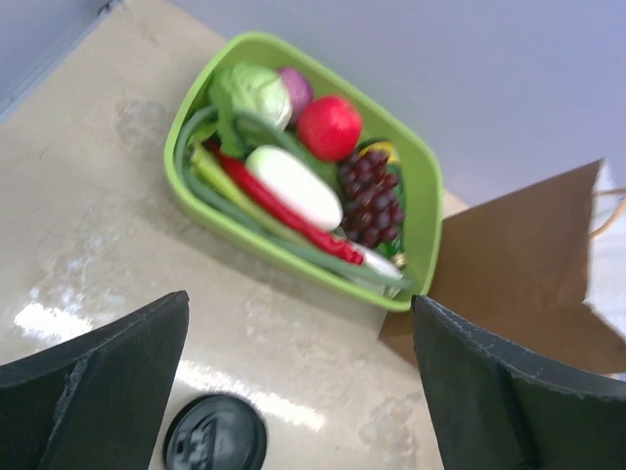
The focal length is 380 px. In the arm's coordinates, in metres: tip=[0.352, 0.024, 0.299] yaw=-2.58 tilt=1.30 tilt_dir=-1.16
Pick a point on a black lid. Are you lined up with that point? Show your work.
Black lid: pixel (218, 433)
Spot straight below the gripper: (170, 365)
Gap right in the image ≈ 0.048 m
Gap up in the image ≈ -0.061 m
Image right, in the arm's axes = (cos(yaw), sin(yaw)) = (cos(-2.58), sin(-2.58)) = (-0.846, -0.533)
Image up, in the arm's axes = (-sin(yaw), cos(yaw)) = (0.533, -0.846)
Move = gap right · image right + gap up · image up = 0.048 · (-0.846, -0.533) + (-0.061) · (0.533, -0.846) = (-0.073, 0.026) m
Goal = tip + move = (0.352, 0.024) + (-0.073, 0.026) = (0.279, 0.050) m
Length of the move = √((-0.073)² + 0.026²) = 0.077 m
Lined up (within 0.02 m)? 0.077 ≥ 0.02, so no
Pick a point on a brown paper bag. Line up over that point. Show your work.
Brown paper bag: pixel (512, 266)
Spot straight below the gripper: (170, 365)
Gap right in the image ≈ 0.289 m
Gap up in the image ≈ 0.093 m
Image right, in the arm's axes = (cos(yaw), sin(yaw)) = (cos(-2.58), sin(-2.58)) = (-0.846, -0.533)
Image up, in the arm's axes = (-sin(yaw), cos(yaw)) = (0.533, -0.846)
Move = gap right · image right + gap up · image up = 0.289 · (-0.846, -0.533) + 0.093 · (0.533, -0.846) = (-0.195, -0.233) m
Goal = tip + move = (0.352, 0.024) + (-0.195, -0.233) = (0.157, -0.209) m
Length of the move = √((-0.195)² + (-0.233)²) = 0.304 m
Lined up before moving (within 0.02 m)? 0.304 ≥ 0.02, so no
